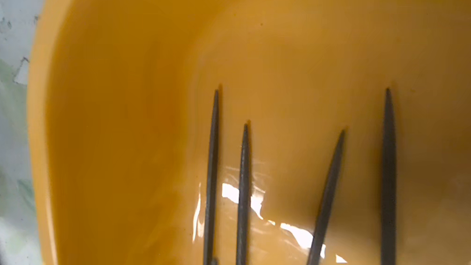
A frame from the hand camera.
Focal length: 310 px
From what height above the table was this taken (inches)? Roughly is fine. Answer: ~5 in
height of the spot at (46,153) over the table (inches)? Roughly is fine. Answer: ~2 in
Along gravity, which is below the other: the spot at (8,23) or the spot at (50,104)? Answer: The spot at (8,23)
